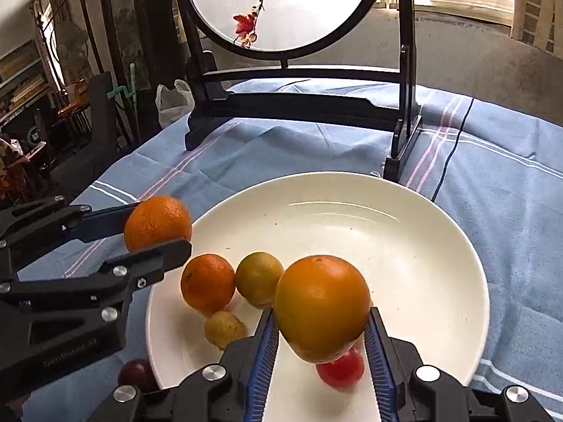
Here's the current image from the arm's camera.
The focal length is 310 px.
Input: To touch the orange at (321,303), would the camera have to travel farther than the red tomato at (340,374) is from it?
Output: no
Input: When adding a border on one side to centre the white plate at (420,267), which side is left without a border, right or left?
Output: left
